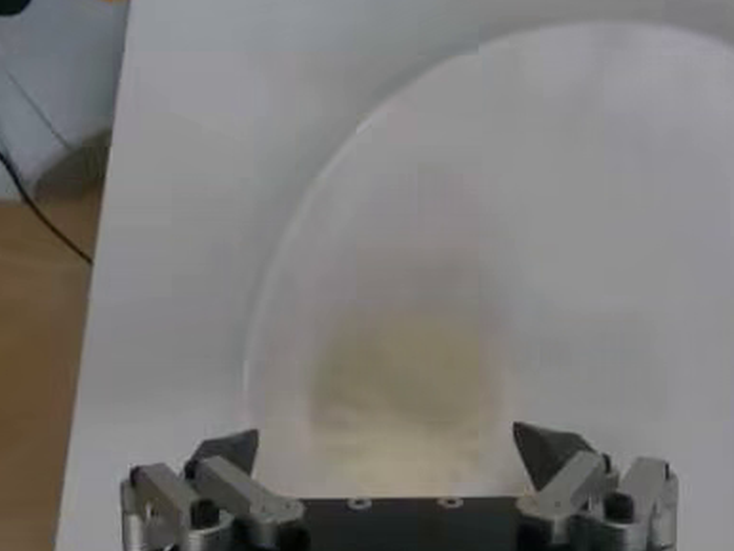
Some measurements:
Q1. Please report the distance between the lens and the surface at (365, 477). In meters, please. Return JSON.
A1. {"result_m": 0.273}

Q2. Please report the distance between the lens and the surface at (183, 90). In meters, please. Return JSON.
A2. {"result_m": 0.267}

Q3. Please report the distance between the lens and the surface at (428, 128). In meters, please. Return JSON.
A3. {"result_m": 0.261}

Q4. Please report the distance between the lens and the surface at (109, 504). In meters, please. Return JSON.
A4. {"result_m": 0.266}

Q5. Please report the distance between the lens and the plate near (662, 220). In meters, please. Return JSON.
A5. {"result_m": 0.286}

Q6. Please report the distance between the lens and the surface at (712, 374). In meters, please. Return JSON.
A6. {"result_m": 0.291}

